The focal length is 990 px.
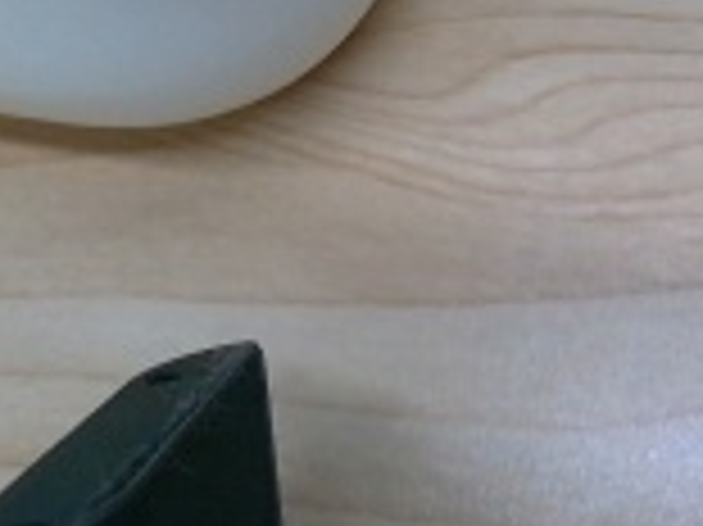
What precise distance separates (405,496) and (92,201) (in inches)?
2.22

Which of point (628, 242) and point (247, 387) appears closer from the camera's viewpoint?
point (247, 387)

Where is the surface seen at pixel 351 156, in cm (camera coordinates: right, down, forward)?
(0.0, -1.3, 12.9)

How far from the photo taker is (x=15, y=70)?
0.394ft

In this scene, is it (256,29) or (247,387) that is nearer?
(247,387)

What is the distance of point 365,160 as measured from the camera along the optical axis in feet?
0.421

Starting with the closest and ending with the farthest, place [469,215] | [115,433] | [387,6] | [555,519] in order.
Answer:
[115,433] → [555,519] → [469,215] → [387,6]

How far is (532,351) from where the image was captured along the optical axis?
10.9cm

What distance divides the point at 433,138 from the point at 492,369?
34 mm

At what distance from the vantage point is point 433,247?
11.9 cm

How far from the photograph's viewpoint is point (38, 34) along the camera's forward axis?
114 mm

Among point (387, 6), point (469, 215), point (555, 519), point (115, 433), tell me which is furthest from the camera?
point (387, 6)

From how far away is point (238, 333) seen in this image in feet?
0.388

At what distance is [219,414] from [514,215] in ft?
0.169

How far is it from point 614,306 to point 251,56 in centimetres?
4.9

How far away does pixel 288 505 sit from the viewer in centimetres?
10.5

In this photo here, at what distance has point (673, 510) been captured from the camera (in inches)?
3.77

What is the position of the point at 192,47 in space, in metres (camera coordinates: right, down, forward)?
(-0.016, -0.023, 0.114)

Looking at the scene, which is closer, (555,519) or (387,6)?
(555,519)

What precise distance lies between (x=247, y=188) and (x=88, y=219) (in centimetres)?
1.9

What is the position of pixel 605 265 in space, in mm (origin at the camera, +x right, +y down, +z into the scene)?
(30, 0, 113)

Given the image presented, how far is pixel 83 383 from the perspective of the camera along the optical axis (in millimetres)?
118
